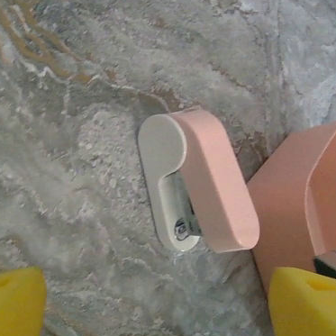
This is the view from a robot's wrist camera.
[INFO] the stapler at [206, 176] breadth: 4 centimetres
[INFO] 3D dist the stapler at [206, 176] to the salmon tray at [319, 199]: 22 centimetres
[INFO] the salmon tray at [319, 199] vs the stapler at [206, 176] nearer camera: the stapler
